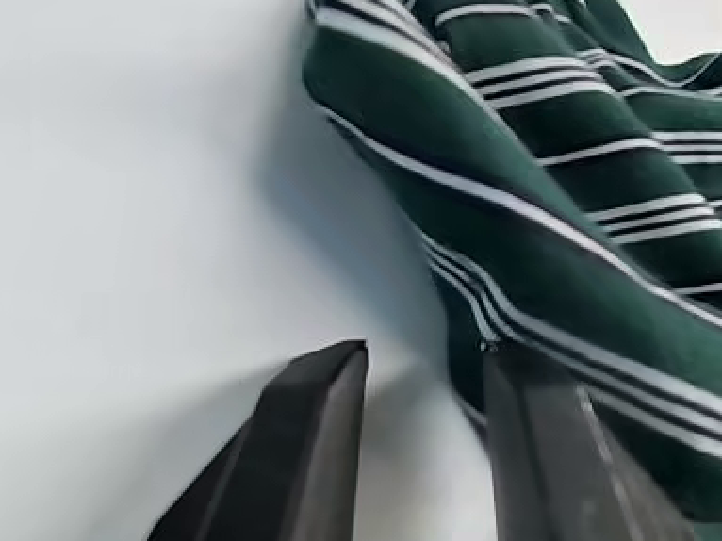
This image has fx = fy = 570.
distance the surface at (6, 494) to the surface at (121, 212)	4.9 cm.
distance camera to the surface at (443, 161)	10.6 cm.
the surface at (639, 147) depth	12.8 cm.
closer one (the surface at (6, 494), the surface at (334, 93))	The surface at (6, 494).
